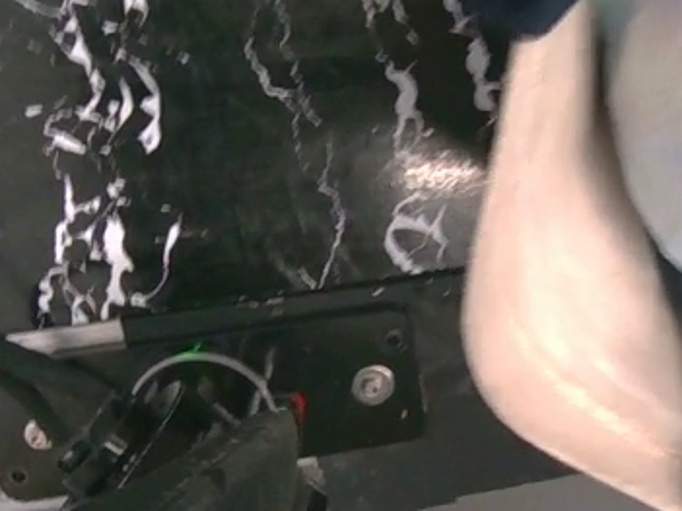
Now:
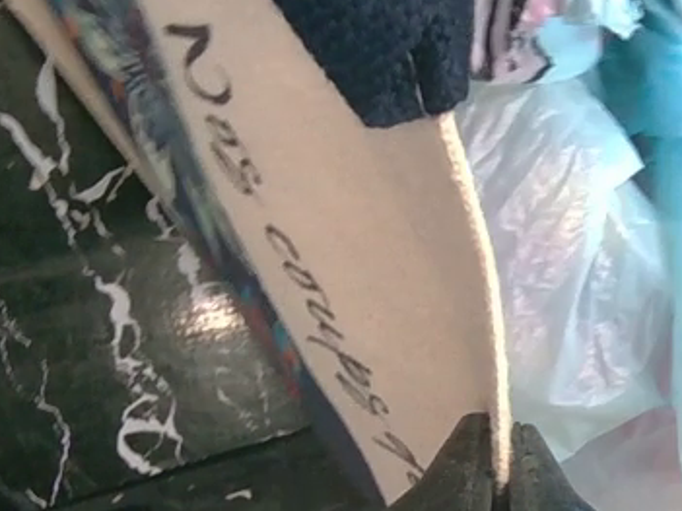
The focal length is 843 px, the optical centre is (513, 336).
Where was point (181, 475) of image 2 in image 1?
[439, 279]
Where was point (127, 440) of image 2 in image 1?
[395, 235]
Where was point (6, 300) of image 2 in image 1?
[304, 76]
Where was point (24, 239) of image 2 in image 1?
[326, 15]
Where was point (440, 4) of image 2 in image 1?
moved
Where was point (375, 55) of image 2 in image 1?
moved
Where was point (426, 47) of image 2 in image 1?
moved
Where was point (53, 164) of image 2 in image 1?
out of view
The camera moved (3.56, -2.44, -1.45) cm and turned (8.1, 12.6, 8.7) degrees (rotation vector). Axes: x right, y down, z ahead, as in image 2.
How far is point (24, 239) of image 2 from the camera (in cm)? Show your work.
In image 1: (326, 15)
Lens distortion: small
With the camera's turn undone = (326, 15) rotated by (-8.1, -12.6, -8.7) degrees = (90, 172)
Disparity in y = 172 - 239 = -67 px
Pixels from centre = 172 - 336 = -164 px
Depth = (focal length * move down - pixels from centre * move ahead) / disparity = (843 * (-2.44) - (-164) * (-1.45)) / (-67) = (-2056.92 - 237.8) / (-67) = -2294.72 / (-67) = 34.2 cm
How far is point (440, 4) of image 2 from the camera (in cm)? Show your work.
In image 1: it moved, so can't triangulate
Depth: about 11.4 cm
